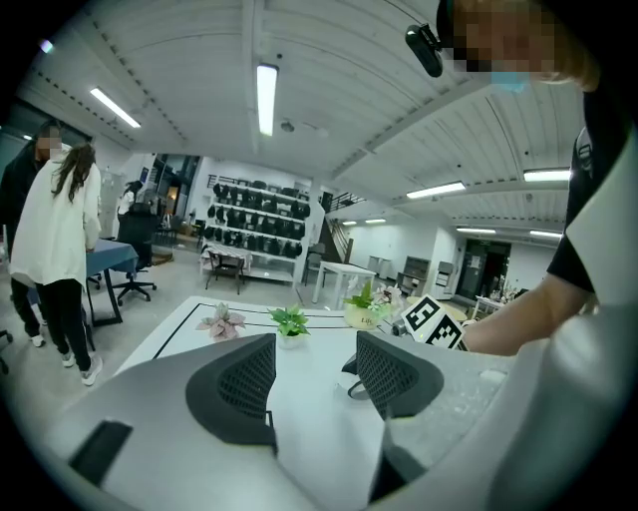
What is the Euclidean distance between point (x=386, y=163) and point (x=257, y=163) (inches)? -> About 112.6 in.
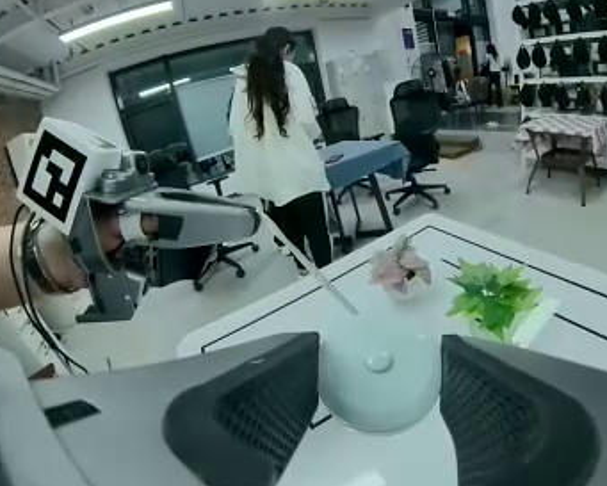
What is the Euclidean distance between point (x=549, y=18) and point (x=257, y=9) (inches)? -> About 164.8 in.
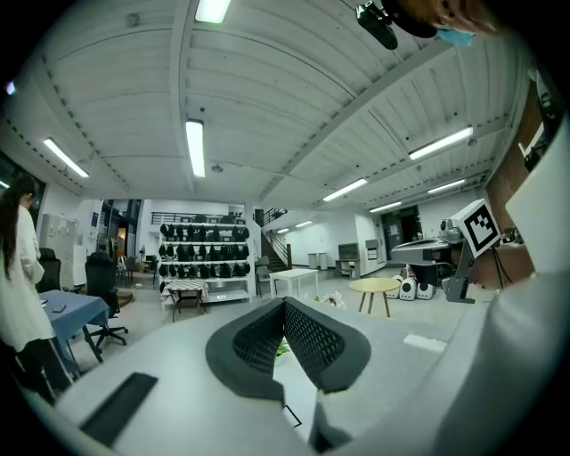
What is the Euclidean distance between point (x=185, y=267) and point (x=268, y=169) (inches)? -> About 108.0 in.
